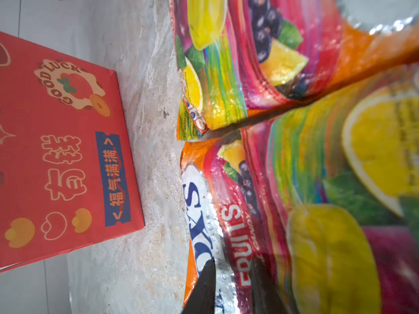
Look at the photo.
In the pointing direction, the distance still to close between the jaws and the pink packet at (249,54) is 3.1 centimetres.
